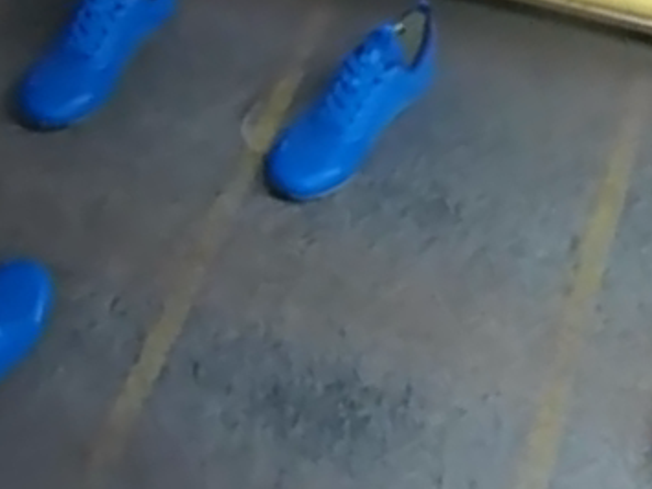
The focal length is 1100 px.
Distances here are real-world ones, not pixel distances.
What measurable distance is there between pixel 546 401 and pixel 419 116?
0.322m

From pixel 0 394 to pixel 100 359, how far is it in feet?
0.302

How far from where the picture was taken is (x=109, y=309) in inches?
40.23

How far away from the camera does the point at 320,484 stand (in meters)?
0.906

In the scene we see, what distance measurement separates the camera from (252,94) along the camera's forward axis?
116.0cm

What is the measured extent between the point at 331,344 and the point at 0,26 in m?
0.530

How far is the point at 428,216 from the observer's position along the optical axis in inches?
41.56

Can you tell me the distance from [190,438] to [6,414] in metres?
0.171

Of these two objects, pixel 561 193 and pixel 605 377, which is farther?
pixel 561 193

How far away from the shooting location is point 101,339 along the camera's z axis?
101.0 cm

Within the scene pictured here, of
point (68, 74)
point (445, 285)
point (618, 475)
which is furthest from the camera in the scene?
point (68, 74)

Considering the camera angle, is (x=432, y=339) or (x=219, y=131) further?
(x=219, y=131)

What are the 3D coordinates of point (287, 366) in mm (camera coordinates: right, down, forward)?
(-34, 108, 967)

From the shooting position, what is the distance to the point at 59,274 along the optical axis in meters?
1.049

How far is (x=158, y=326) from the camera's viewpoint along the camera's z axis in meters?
1.004

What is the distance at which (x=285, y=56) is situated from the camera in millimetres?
1180

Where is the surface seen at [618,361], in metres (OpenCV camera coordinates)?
(0.258, 0.103, 0.960)

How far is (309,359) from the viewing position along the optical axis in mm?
970

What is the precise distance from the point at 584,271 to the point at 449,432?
0.686ft

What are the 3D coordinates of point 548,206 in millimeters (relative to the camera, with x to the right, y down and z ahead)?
(214, -36, 1054)

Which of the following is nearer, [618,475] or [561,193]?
[618,475]

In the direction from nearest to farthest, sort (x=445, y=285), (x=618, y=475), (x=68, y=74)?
(x=618, y=475) < (x=445, y=285) < (x=68, y=74)

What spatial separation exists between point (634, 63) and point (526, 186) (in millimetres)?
216
